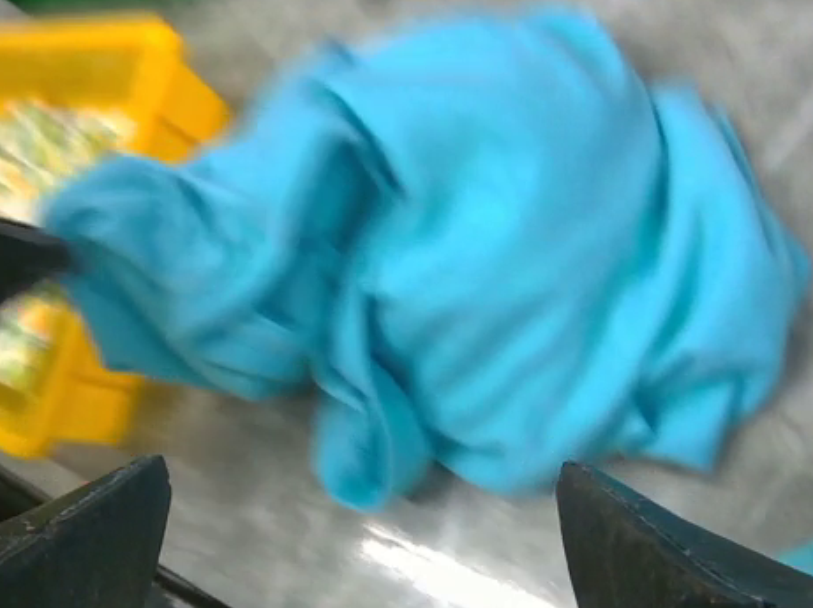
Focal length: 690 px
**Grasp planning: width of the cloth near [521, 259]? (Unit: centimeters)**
18.1 centimeters.

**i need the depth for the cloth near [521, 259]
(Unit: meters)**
0.236 meters.

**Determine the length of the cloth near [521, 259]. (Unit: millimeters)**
276 millimeters.

